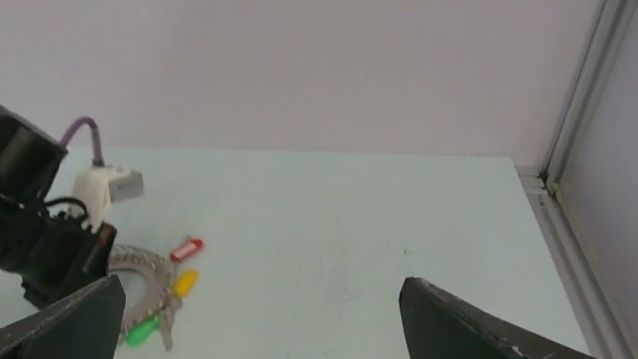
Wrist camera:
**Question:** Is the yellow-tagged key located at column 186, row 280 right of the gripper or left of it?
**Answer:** left

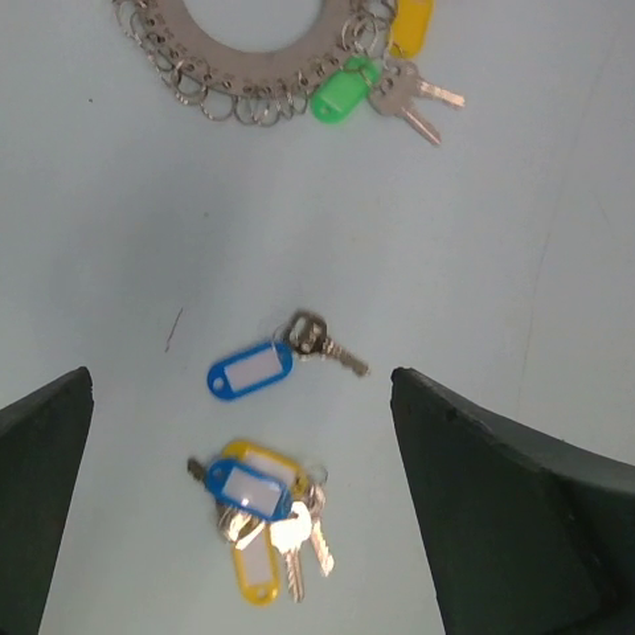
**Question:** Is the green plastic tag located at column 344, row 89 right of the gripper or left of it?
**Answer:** right

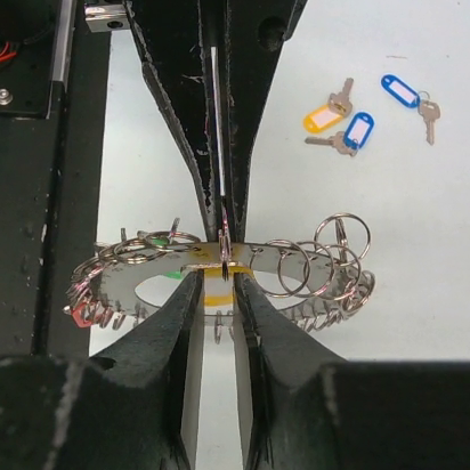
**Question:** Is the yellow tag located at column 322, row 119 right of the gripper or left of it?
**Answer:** right

